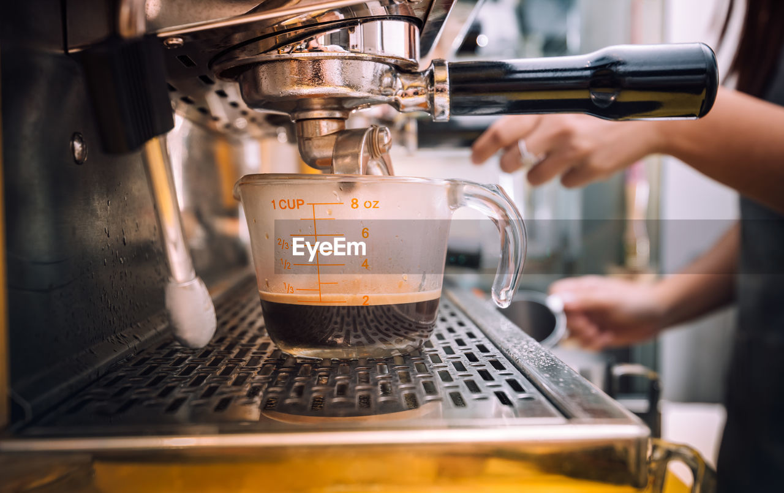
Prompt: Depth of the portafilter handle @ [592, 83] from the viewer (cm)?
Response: about 30.4cm

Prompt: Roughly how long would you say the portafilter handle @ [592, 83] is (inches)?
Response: about 4.4in

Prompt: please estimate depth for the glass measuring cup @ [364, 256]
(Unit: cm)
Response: about 31.0cm

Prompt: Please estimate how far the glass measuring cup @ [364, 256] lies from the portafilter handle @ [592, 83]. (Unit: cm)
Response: about 12.0cm

